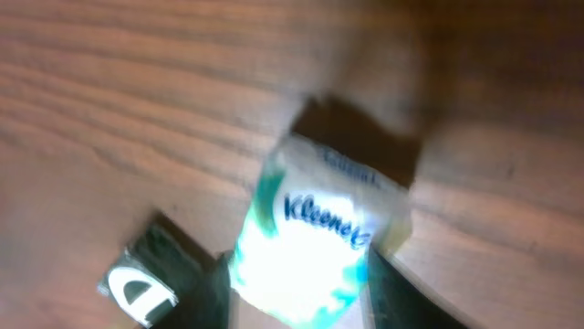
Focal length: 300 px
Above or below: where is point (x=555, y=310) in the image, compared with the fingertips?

below

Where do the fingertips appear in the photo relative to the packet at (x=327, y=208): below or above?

below

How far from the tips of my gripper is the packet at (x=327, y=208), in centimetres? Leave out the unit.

2.6

